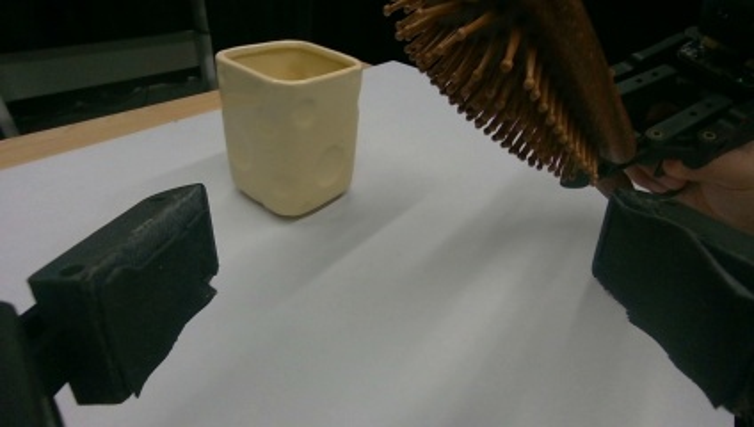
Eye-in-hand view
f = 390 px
| breadth of the cup at pixel (299,109) | 3.9 inches |
| distance from camera to the wooden hairbrush at pixel (555,127) | 6.1 inches |
| the cup at pixel (299,109) distance to camera | 9.6 inches |
